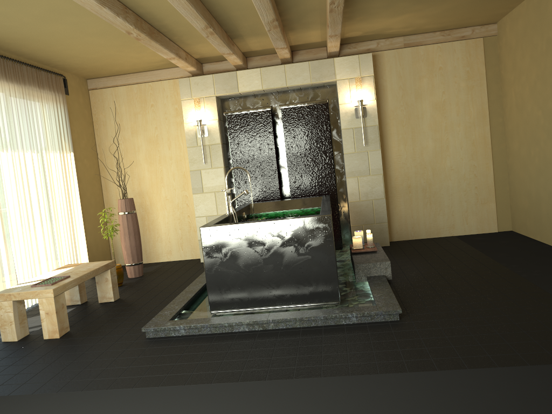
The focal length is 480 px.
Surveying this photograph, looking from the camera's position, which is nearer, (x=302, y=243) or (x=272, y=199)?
(x=302, y=243)

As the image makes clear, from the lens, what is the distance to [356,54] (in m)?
6.26

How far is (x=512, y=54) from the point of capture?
5.64m

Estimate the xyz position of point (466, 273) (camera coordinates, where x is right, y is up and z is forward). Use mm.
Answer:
(1751, -681, 4405)

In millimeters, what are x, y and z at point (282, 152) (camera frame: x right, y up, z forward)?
(91, 632, 6437)

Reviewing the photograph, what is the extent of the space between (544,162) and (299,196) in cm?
280

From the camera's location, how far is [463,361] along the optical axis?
2.62m

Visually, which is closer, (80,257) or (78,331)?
(78,331)

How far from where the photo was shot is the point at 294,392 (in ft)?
8.14

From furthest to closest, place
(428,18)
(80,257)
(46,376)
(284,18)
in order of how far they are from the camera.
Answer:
(80,257), (428,18), (284,18), (46,376)

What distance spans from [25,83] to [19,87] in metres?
0.14

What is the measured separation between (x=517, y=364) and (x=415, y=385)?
1.92 ft

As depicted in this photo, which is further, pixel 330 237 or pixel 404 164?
pixel 404 164

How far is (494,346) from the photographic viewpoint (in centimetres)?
277

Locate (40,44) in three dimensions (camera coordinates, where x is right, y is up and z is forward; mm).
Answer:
(-2395, 1576, 4853)

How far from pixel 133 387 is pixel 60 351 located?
1.06 meters

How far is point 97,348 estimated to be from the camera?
348 cm

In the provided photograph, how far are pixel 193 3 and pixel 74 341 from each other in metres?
2.83

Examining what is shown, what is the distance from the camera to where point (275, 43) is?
5274 millimetres

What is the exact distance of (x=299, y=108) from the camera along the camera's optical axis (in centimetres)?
608

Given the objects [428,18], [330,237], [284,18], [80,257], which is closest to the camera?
[330,237]

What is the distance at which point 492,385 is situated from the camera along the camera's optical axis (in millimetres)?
2331

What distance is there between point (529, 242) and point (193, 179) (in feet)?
13.5
